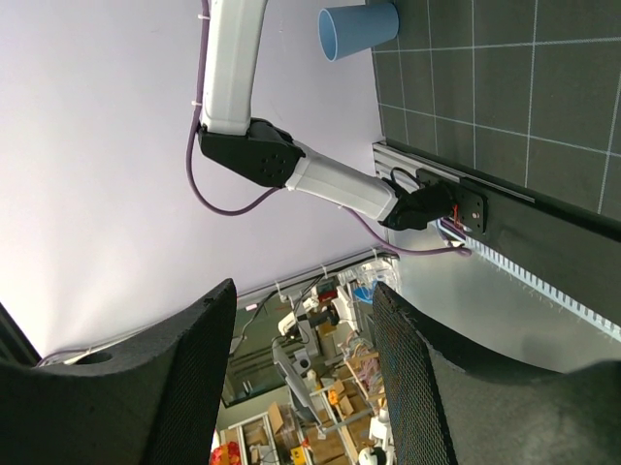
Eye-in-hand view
Checking: how far is the spot at pixel <413, 124> from my camera right now?
A) 1399 millimeters
B) 742 millimeters
B

Depth to the spot at pixel <451, 261>, please.
A) 765 millimeters
B) 1569 millimeters
C) 182 millimeters
D) 373 millimeters
A

Now find how far the spot at pixel <413, 124> is from the spot at pixel <297, 323>.
A) 595 millimeters
B) 362 millimeters
A

Camera-to-spot at pixel <153, 350> range?
A) 74 millimeters
B) 41 millimeters
C) 240 millimeters
D) 134 millimeters
A

